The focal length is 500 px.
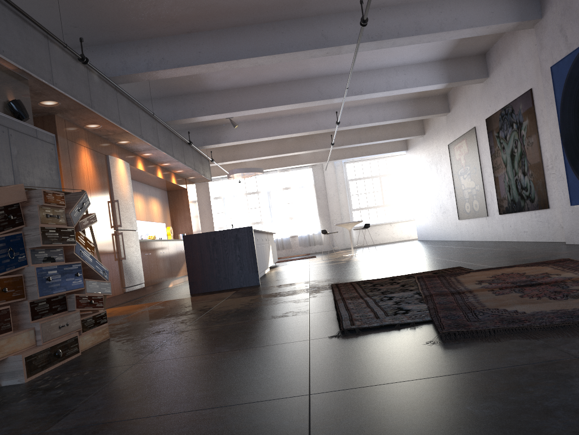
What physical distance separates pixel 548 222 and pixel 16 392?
8400mm

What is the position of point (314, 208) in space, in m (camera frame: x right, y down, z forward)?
(0.17, -0.88, 21.81)

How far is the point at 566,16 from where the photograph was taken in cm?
699

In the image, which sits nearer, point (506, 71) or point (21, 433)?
point (21, 433)

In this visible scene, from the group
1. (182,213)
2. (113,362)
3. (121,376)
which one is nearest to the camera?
(121,376)

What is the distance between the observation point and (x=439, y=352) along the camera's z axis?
241 cm

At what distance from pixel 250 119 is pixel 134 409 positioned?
11697 mm

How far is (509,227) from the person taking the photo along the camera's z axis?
10.5 m

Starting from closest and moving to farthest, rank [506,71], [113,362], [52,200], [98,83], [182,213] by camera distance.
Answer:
1. [113,362]
2. [52,200]
3. [98,83]
4. [506,71]
5. [182,213]

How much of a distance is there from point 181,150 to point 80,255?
7.66m

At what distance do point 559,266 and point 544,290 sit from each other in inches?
58.6

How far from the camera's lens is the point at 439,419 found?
62.9 inches

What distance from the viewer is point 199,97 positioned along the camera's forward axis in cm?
1050

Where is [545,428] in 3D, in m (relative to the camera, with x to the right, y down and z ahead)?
(0.67, 0.57, 1.43)

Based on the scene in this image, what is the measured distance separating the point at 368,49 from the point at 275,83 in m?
3.07

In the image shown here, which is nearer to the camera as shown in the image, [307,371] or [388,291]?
[307,371]

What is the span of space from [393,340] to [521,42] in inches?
312

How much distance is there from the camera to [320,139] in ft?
53.5

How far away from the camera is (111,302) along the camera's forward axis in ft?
25.4

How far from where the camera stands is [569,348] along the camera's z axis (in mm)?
2188

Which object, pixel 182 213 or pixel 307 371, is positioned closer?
pixel 307 371

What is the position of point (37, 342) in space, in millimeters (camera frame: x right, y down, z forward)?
(-1826, 764, 3348)

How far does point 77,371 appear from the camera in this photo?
3159 millimetres
